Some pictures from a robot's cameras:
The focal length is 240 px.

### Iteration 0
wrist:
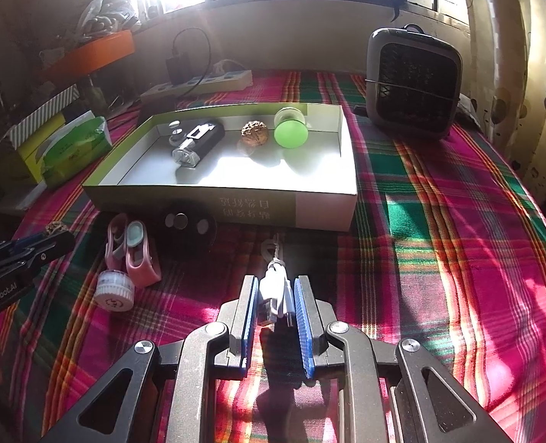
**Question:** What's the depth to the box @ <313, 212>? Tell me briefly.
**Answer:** Approximately 14.6 centimetres.

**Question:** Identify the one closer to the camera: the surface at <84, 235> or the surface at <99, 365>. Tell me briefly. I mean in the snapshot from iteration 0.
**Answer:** The surface at <99, 365>, it seems.

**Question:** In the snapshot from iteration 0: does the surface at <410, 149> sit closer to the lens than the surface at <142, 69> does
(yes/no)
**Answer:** yes


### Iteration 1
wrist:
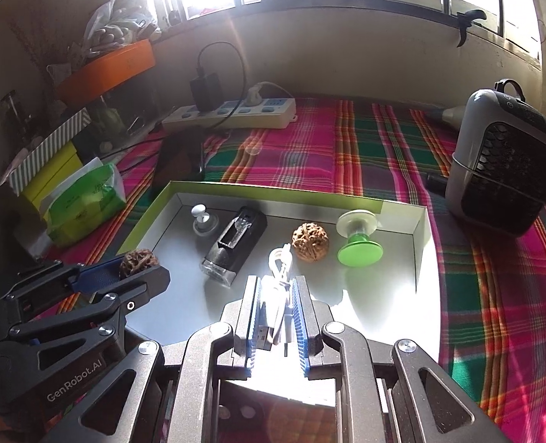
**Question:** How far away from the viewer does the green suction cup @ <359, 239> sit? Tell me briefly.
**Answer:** 15.1 centimetres or so.

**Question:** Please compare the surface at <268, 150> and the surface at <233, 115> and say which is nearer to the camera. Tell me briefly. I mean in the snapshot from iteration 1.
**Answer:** It's the surface at <268, 150>.

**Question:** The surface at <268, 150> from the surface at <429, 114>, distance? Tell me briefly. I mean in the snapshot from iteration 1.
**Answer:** approx 29.8 centimetres


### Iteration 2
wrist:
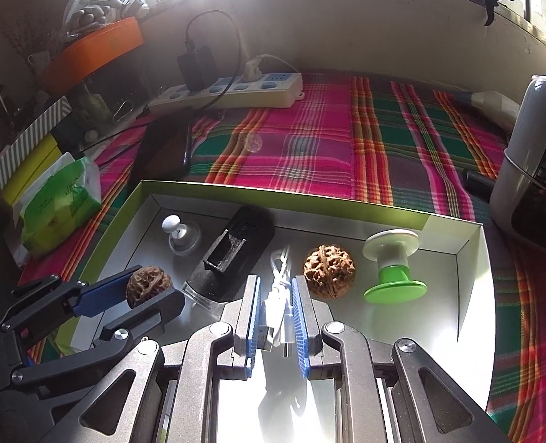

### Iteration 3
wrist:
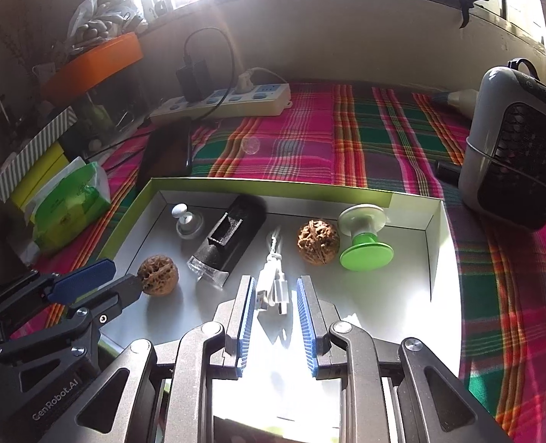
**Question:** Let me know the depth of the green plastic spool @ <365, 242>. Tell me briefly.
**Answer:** Looks like 12.5 centimetres.

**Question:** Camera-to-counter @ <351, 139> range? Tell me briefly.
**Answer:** 24.3 centimetres.


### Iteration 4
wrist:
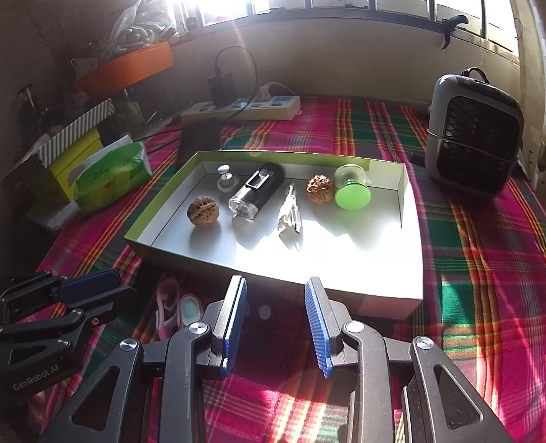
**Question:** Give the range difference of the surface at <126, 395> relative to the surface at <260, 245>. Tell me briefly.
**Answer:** That's about -15.8 centimetres.

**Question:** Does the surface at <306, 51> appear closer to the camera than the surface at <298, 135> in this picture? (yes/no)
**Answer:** no

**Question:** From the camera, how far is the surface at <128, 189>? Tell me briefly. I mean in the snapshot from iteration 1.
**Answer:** Maybe 29.1 centimetres.


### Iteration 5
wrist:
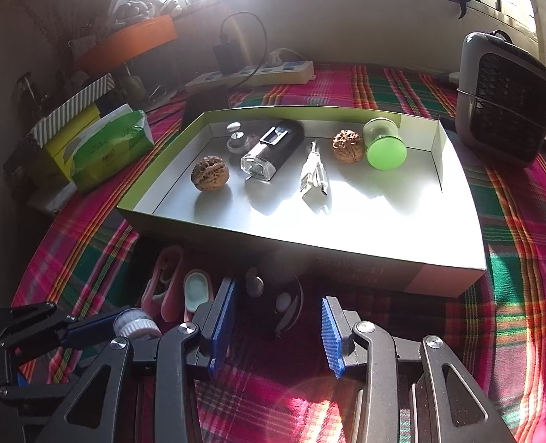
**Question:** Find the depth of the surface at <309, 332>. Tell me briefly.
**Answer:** Estimated at 11.1 centimetres.

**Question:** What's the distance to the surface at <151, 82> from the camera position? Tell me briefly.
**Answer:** 43.1 centimetres.

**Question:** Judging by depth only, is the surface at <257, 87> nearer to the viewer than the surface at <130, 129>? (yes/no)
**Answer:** no

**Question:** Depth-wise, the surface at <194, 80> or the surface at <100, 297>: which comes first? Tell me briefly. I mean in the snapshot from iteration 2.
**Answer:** Pretty sure it's the surface at <100, 297>.

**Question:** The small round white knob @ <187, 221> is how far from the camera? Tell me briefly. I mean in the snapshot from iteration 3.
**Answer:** It's about 17.1 centimetres away.

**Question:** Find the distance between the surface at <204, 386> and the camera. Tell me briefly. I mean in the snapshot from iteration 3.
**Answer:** 5.1 centimetres or so.

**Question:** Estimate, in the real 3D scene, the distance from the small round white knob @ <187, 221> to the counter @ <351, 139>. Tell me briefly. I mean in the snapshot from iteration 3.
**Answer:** Approximately 19.2 centimetres.

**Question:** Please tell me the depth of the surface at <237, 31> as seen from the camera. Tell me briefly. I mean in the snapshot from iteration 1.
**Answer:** Looks like 35.8 centimetres.

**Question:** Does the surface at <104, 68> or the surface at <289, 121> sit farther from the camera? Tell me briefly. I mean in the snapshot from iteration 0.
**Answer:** I think the surface at <104, 68>.

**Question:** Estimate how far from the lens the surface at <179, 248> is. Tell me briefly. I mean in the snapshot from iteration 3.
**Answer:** I'd estimate 18.0 centimetres.

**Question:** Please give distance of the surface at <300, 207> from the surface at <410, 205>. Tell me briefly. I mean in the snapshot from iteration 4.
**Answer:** Approximately 10.2 centimetres.

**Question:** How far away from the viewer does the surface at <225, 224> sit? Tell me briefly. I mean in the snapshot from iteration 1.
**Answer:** About 21.4 centimetres.

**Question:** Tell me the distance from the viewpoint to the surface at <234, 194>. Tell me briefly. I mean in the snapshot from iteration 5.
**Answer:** The surface at <234, 194> sits about 18.5 centimetres away.

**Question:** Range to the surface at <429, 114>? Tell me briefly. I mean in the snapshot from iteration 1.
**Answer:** Its depth is about 31.5 centimetres.

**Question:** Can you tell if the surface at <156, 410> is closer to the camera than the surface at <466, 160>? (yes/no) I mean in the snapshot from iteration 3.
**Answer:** yes

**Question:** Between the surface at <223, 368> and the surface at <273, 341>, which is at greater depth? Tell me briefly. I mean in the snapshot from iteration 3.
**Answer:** It would be the surface at <273, 341>.

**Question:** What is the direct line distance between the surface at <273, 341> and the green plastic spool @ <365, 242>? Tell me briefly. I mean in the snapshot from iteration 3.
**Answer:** Looks like 7.8 centimetres.

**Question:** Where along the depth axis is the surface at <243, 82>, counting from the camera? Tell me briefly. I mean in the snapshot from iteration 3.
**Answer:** Somewhere near 31.5 centimetres.

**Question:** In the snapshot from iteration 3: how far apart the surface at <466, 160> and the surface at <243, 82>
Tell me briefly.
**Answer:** Roughly 31.5 centimetres.

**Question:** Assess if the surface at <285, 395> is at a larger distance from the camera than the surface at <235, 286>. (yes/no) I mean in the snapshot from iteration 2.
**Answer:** no

